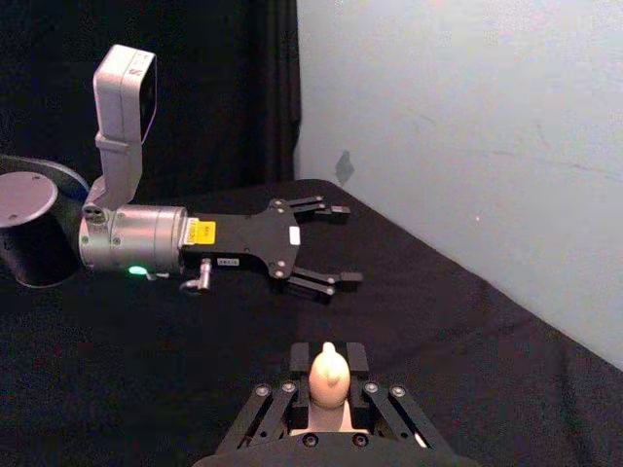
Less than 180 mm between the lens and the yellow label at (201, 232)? no
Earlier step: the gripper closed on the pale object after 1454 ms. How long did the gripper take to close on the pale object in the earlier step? It took 1454 ms to close on the pale object.
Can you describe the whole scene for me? A silver and black robot arm with an open two-finger gripper reaches in from the left over a surface covered in black cloth. At the bottom, another black gripper holds a pale, rounded object with a small tip. A dark curtain hangs at the back, and a pale wall stands on the right.
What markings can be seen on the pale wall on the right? The wall has a dark smudge near its left edge and some faint scuff lines.
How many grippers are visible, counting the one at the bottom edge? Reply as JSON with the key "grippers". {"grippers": 2}
